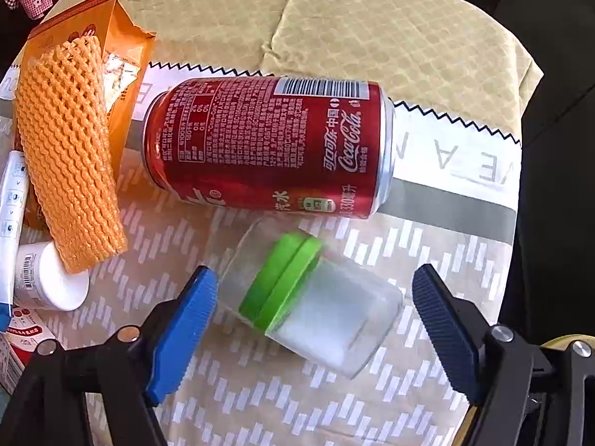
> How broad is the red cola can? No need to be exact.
0.06 m wide.
